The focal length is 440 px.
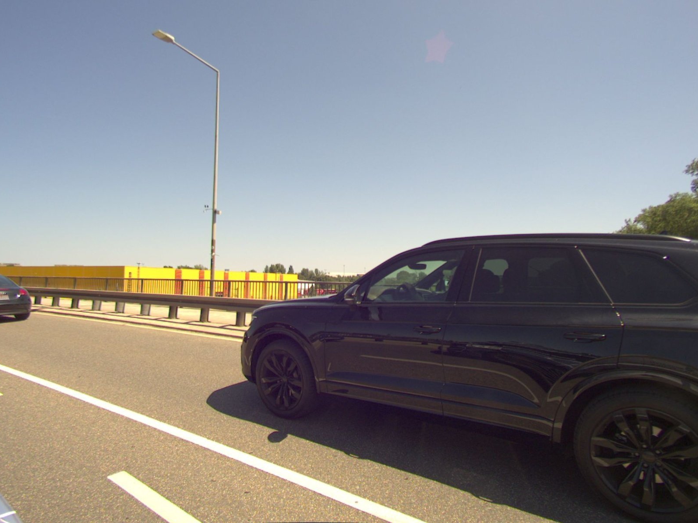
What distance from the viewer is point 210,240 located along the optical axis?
48.8 ft

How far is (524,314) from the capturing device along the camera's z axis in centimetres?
304

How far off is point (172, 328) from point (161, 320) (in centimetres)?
142

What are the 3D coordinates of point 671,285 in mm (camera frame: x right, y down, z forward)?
(1872, 136, 2687)

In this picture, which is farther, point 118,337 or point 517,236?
point 118,337

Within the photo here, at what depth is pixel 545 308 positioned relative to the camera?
9.80 ft

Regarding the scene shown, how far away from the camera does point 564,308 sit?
2.88 meters

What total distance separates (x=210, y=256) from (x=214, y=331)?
611 cm

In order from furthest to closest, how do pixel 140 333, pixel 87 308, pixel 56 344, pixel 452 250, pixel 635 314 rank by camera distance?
pixel 87 308, pixel 140 333, pixel 56 344, pixel 452 250, pixel 635 314

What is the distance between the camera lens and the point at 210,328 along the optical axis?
979 centimetres

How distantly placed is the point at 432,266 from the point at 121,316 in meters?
11.5

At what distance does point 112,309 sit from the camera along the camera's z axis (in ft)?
48.6

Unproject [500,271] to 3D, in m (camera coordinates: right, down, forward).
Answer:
(1.23, 0.08, 3.67)

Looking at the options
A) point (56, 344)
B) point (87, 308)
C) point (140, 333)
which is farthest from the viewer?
point (87, 308)

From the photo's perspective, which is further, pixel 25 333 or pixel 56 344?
pixel 25 333

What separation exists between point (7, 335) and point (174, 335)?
3740mm

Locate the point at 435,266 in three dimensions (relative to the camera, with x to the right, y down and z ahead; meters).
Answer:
(0.69, 0.04, 3.58)

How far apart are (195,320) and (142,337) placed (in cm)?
238

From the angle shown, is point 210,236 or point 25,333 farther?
point 210,236

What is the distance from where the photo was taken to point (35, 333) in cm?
937

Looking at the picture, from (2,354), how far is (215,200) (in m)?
9.10

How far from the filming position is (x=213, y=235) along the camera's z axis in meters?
15.1

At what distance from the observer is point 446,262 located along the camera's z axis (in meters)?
3.54
